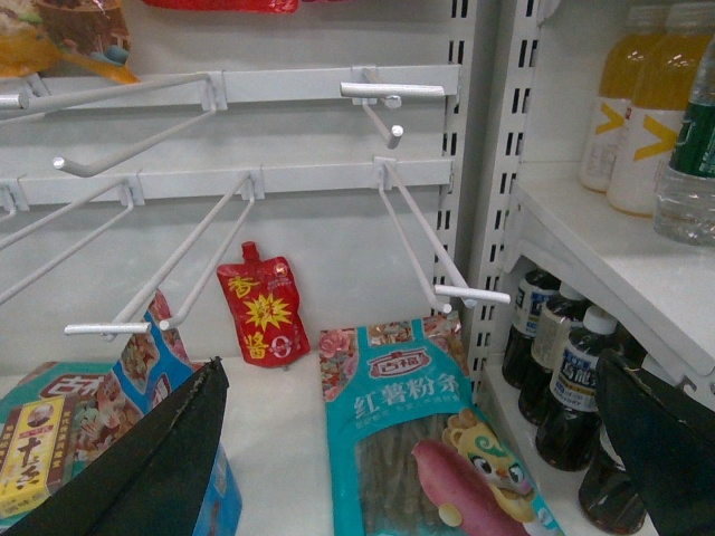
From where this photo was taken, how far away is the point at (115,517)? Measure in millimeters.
62
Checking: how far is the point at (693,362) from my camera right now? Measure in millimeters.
278
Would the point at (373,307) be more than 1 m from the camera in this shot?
No.
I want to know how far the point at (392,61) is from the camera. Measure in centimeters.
47.0
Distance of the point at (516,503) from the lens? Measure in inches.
16.0
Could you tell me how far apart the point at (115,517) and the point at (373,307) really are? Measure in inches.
22.5
